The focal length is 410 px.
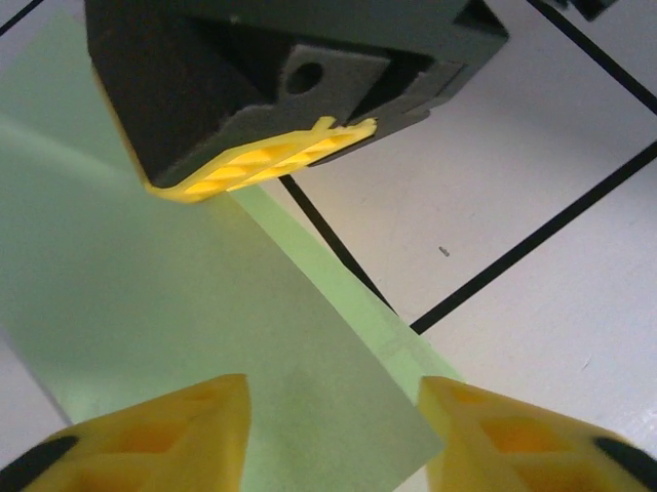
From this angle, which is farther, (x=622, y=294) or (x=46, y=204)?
(x=46, y=204)

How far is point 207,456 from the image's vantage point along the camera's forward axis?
6.7cm

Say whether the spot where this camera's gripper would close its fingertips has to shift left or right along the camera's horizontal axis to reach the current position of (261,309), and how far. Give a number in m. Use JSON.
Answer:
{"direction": "left", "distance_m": 0.023}

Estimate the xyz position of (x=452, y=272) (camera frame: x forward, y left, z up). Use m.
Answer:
(0.122, -0.038, -0.007)

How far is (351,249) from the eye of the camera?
12.9cm

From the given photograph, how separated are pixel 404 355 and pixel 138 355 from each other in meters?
0.089

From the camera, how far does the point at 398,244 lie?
126 millimetres

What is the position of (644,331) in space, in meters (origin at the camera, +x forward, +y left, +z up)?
(0.110, -0.087, -0.023)

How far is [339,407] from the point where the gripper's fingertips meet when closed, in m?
0.031

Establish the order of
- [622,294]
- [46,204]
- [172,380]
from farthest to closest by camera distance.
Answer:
[46,204] → [172,380] → [622,294]

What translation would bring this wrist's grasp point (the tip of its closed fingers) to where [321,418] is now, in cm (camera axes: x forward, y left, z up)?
(2.8, 0.3, -1.7)

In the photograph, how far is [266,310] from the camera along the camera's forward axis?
0.131 metres

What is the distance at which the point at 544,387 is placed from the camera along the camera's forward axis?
0.367 feet

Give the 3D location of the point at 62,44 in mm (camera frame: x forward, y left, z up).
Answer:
(166, 109, 84)

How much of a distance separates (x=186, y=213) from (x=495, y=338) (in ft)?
0.354

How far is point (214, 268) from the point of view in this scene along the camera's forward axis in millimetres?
137

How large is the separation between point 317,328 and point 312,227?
3.2 cm

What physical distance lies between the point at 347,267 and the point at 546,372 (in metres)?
0.064

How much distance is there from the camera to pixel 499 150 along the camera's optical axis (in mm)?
125

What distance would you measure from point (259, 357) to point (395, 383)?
0.043 m

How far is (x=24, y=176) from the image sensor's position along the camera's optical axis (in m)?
0.158

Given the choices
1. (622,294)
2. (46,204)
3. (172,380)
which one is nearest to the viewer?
(622,294)

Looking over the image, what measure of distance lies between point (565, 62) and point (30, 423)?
0.705 feet

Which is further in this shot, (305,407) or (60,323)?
(60,323)

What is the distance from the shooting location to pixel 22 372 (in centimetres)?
14.4

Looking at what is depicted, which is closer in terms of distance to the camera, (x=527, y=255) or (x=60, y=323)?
(x=527, y=255)

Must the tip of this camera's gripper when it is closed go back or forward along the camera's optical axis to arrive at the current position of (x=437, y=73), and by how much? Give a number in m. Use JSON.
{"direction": "back", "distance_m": 0.028}
